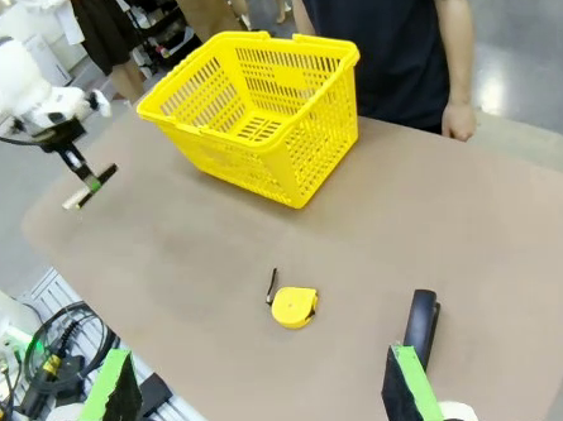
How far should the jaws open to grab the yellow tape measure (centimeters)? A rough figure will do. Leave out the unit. 6
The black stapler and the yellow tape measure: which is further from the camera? yellow tape measure
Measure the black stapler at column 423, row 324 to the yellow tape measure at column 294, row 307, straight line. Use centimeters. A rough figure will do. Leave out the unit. 19
